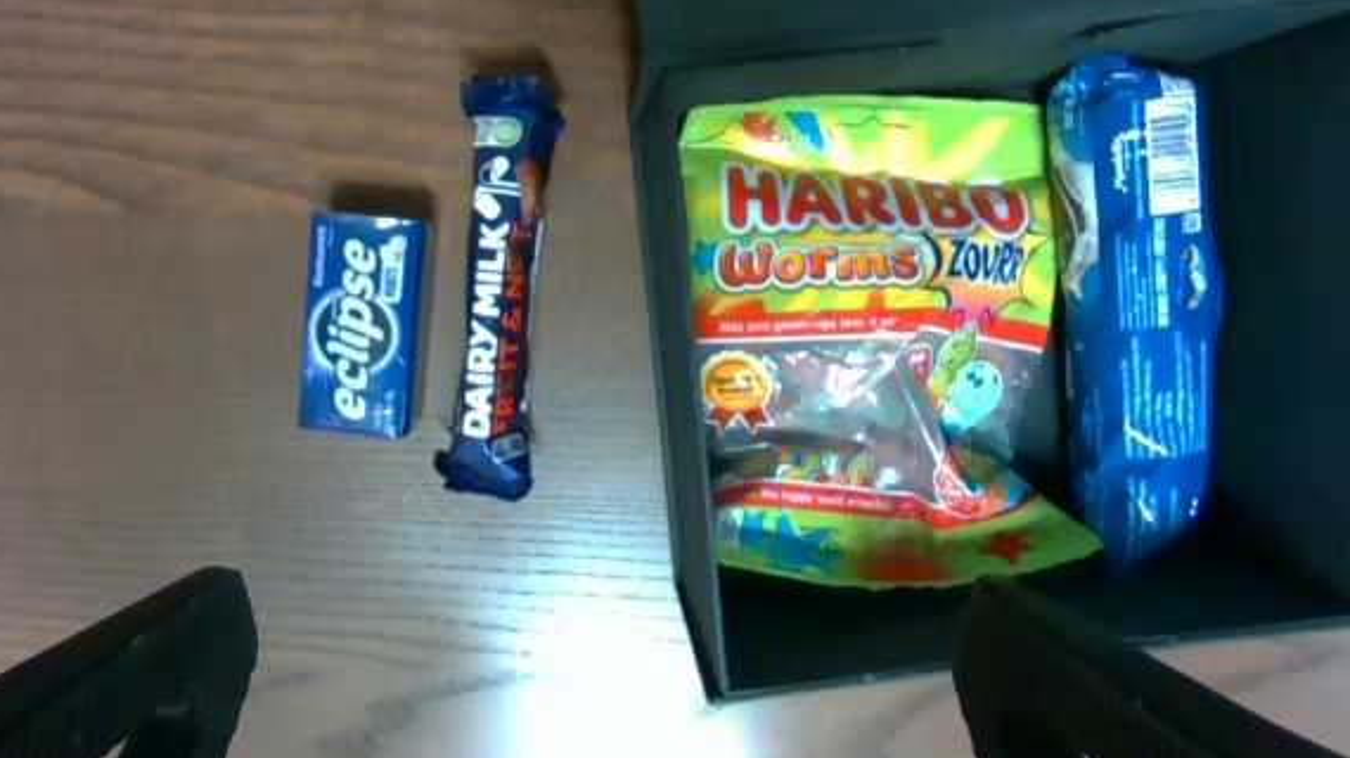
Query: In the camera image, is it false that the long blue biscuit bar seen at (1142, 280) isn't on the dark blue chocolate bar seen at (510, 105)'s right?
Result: yes
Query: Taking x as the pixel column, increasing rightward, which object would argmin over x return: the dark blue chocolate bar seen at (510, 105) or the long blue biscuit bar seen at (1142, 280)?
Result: the dark blue chocolate bar
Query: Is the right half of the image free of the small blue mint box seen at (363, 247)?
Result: yes
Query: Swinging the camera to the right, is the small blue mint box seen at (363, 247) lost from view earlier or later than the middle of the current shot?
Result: earlier
